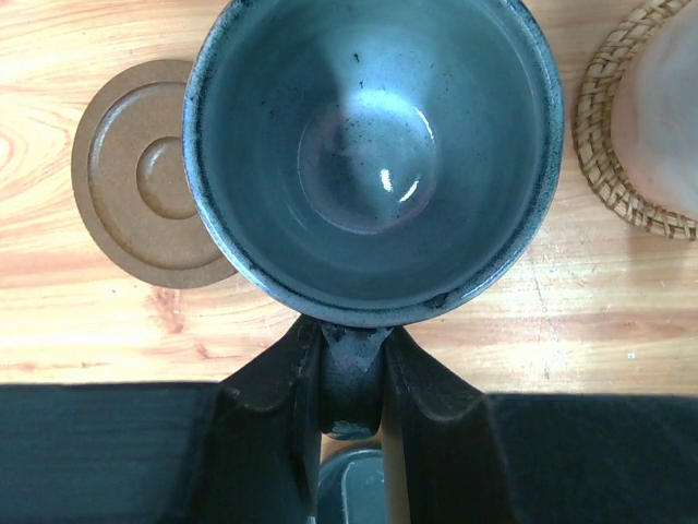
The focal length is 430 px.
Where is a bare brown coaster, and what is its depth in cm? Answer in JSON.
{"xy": [142, 186], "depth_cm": 21.4}
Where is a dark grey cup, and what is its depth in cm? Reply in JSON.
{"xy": [370, 153], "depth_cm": 12.3}
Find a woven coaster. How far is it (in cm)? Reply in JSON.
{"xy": [611, 163], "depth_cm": 18.4}
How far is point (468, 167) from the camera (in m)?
0.11
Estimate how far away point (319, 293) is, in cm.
10.0
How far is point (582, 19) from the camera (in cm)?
17.9
